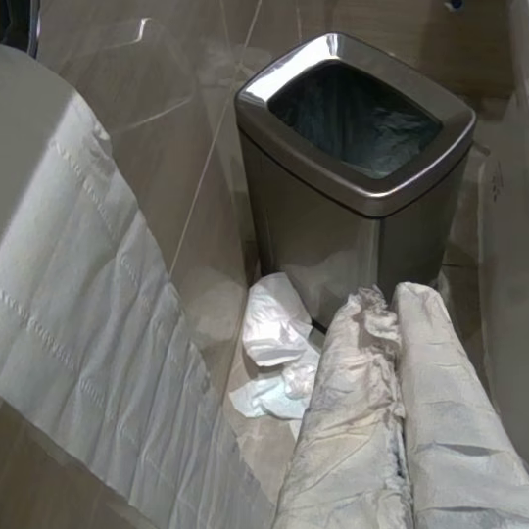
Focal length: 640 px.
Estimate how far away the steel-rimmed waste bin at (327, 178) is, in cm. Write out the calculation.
Physical size ~ 24.6 cm
Endpoints: (250, 192), (466, 154)
Apparent size = sqrt((466 - 250)**2 + (192 - 154)**2) = 219 px
Distance = focal length * physical size / apparent size = 640 * 24.6 / 219 = 71.9 cm
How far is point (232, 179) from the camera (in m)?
0.756
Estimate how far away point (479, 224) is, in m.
0.948
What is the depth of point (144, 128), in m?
0.505
